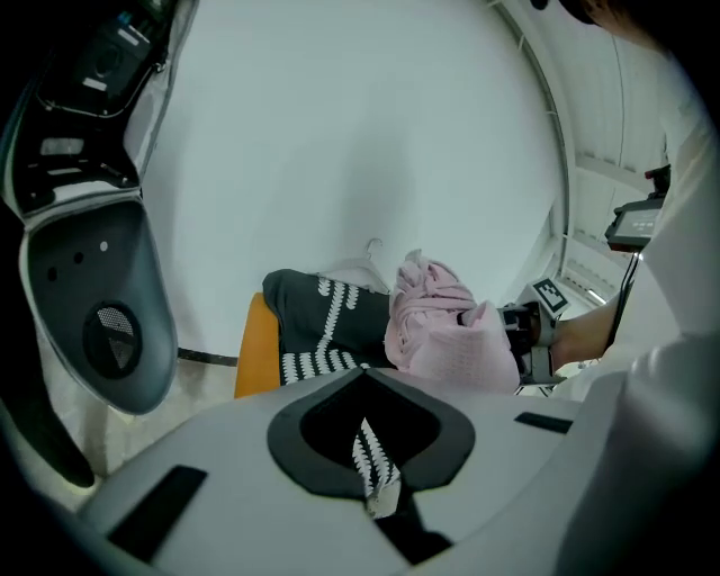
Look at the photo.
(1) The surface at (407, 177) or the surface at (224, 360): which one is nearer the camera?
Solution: Comparing the surface at (407, 177) and the surface at (224, 360), the smaller distance from the camera belongs to the surface at (407, 177).
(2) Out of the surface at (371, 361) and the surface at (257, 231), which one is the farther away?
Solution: As for the surface at (371, 361) and the surface at (257, 231), the farther away is the surface at (371, 361).
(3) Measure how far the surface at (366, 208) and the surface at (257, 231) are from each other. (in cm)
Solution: The surface at (366, 208) and the surface at (257, 231) are 38.6 centimeters apart.
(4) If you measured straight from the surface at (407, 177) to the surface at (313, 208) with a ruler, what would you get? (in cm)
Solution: distance from the surface at (407, 177) to the surface at (313, 208) is roughly 37.7 centimeters
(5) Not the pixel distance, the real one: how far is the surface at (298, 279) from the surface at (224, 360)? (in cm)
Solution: A string stretched from the surface at (298, 279) to the surface at (224, 360) would measure 60.0 centimeters.
